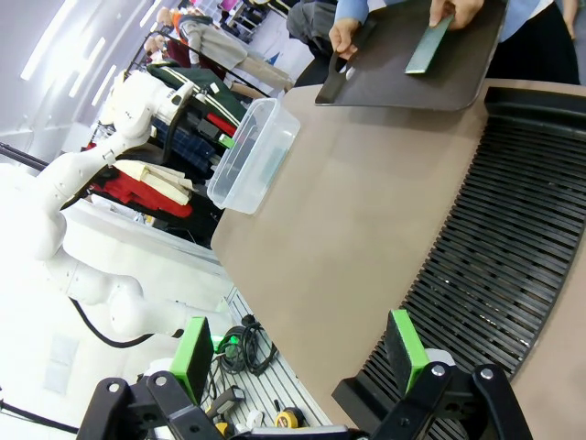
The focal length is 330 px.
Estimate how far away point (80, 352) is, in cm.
163.4
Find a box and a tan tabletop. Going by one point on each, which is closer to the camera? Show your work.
Box: pixel (252, 156), depth ≈ 81.6 cm
Tan tabletop: pixel (366, 201), depth ≈ 57.5 cm
Comparison: 57.5 < 81.6
Closer: tan tabletop
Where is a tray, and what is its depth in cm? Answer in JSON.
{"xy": [412, 82], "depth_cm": 47.8}
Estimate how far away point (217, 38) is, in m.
2.368
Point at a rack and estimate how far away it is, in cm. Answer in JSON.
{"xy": [513, 248], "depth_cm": 31.7}
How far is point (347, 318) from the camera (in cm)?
50.9
